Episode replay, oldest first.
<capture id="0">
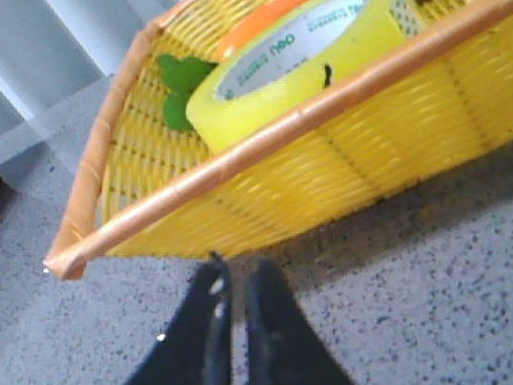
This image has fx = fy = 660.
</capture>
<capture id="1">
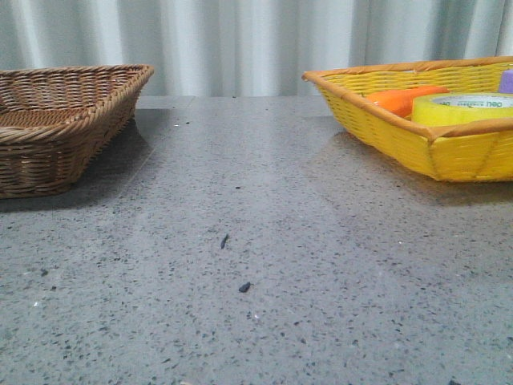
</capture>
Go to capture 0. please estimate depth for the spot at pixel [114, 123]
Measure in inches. 13.6
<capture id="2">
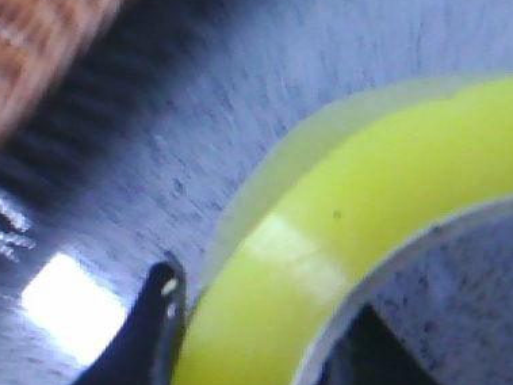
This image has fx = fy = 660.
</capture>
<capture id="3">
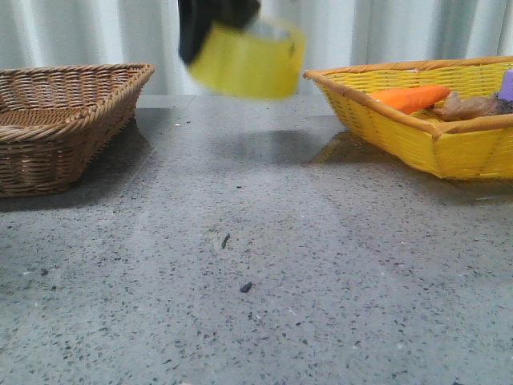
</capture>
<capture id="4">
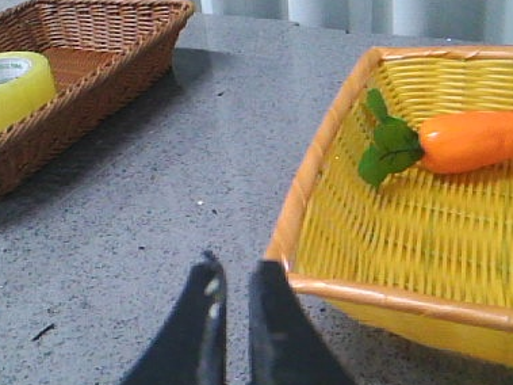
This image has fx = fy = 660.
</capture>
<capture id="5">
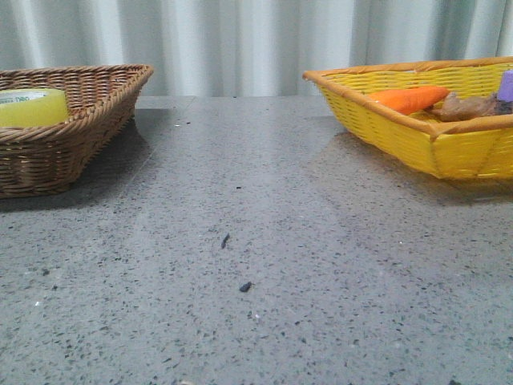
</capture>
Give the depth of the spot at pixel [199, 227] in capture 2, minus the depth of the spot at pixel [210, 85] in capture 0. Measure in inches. -3.8
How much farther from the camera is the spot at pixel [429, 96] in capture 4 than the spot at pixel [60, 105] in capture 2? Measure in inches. 11.7
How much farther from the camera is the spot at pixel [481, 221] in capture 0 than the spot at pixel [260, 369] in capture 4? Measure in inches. 5.9
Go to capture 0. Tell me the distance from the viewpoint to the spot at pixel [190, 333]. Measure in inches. 3.5
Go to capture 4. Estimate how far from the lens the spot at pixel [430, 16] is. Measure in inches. 28.7
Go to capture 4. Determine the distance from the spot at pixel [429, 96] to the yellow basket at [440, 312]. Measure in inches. 10.6
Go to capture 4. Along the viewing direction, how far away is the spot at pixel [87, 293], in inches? 16.7
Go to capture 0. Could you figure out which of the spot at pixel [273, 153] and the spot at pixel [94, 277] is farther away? spot at pixel [94, 277]
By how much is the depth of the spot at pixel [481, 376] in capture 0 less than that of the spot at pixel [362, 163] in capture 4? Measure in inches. 9.6
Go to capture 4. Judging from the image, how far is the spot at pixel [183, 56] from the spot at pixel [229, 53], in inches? 2.1
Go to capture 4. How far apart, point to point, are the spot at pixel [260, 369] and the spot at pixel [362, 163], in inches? 14.2
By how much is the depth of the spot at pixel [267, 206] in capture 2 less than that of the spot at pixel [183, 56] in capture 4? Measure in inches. 25.5
